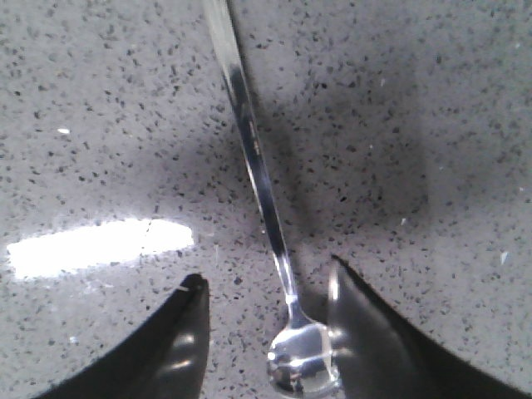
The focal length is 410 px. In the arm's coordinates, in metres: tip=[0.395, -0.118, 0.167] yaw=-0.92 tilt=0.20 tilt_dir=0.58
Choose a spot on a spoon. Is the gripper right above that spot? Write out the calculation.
Spoon: pixel (302, 369)
Going straight down, the gripper lands at: (270, 246)
Error right in the image ≈ 0.013 m
Error up in the image ≈ -0.057 m
Image right, in the arm's axes = (cos(yaw), sin(yaw)) = (cos(-0.92), sin(-0.92)) = (0.606, -0.796)
Image up, in the arm's axes = (-sin(yaw), cos(yaw)) = (0.796, 0.606)
Move = error right × image right + error up × image up = 0.013 × (0.606, -0.796) + (-0.057) × (0.796, 0.606) = (-0.037, -0.045) m
Goal = tip + move = (0.395, -0.118) + (-0.037, -0.045) = (0.358, -0.163) m
Length of the move = √((-0.037)² + (-0.045)²) = 0.058 m
Lined up (within 0.02 m)? 0.058 ≥ 0.02, so no
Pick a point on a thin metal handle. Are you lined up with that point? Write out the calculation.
Thin metal handle: pixel (233, 72)
Going straight down, the gripper lands at: (270, 246)
Error right in the image ≈ -0.011 m
Error up in the image ≈ 0.069 m
Image right, in the arm's axes = (cos(yaw), sin(yaw)) = (cos(-0.92), sin(-0.92)) = (0.606, -0.796)
Image up, in the arm's axes = (-sin(yaw), cos(yaw)) = (0.796, 0.606)
Move = error right × image right + error up × image up = -0.011 × (0.606, -0.796) + 0.069 × (0.796, 0.606) = (0.048, 0.051) m
Goal = tip + move = (0.395, -0.118) + (0.048, 0.051) = (0.443, -0.067) m
Length of the move = √(0.048² + 0.051²) = 0.070 m
Lined up (within 0.02 m)? 0.070 ≥ 0.02, so no
